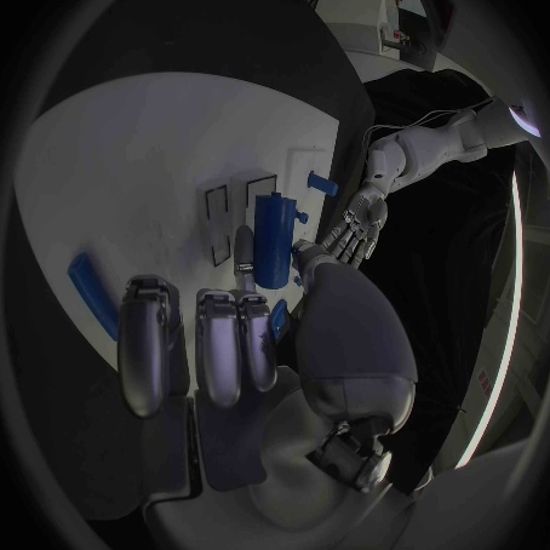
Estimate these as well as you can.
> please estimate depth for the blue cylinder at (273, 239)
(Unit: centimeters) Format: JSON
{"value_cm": 11.7}
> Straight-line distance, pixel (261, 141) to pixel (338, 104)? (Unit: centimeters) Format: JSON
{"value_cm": 20.8}
